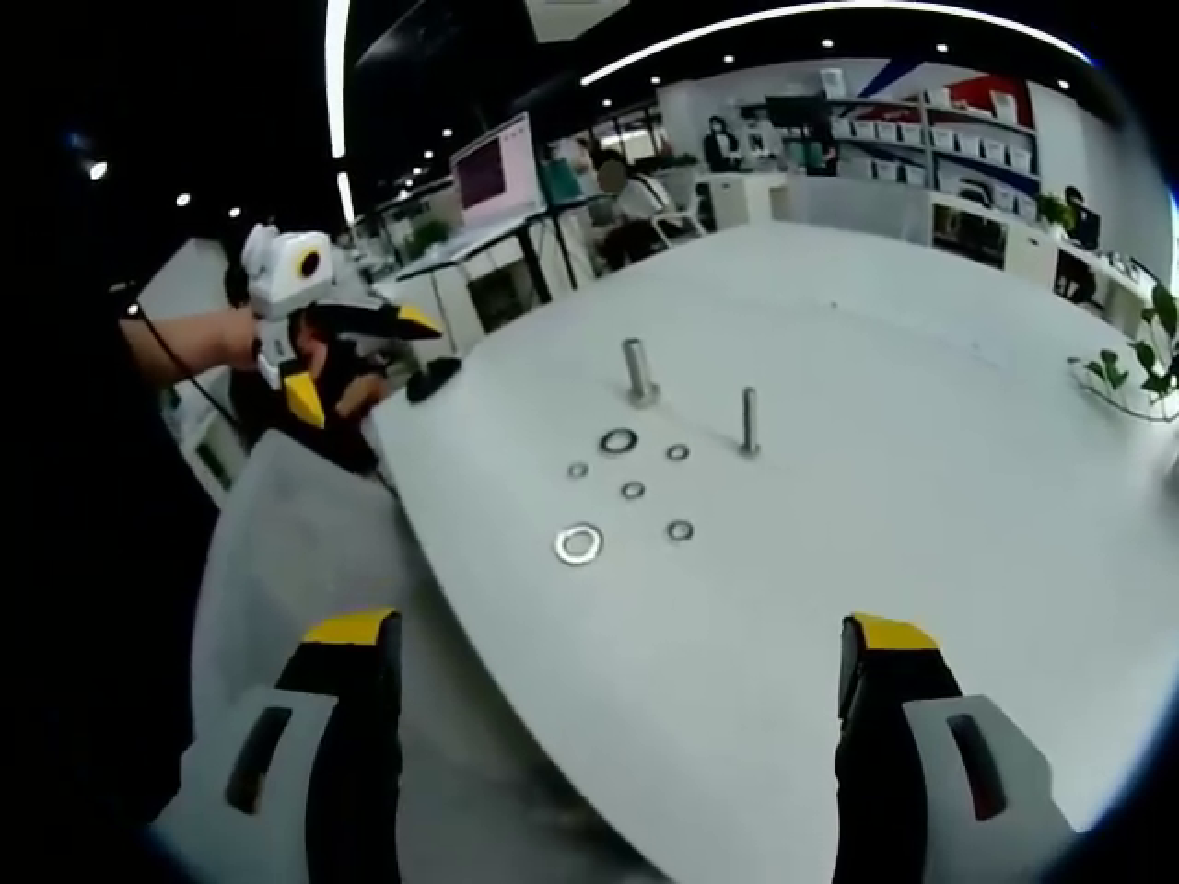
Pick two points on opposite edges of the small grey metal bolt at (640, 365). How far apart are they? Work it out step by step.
Physical span ≈ 6.5 cm
Edges: (637, 340), (645, 406)
Span in the image = √((645 - 637)² + (406 - 340)²) = 66 px
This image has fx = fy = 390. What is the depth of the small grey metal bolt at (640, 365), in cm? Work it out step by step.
Depth = focal length × physical span / span in the image = 390 × 6.5 / 66 = 38.4 cm
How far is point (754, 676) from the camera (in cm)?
17.5
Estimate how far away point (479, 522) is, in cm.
31.9
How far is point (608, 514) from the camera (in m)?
0.291
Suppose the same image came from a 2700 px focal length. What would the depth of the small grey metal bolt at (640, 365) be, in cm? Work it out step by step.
Depth = focal length × physical span / span in the image = 2700 × 6.5 / 66 = 265.9 cm
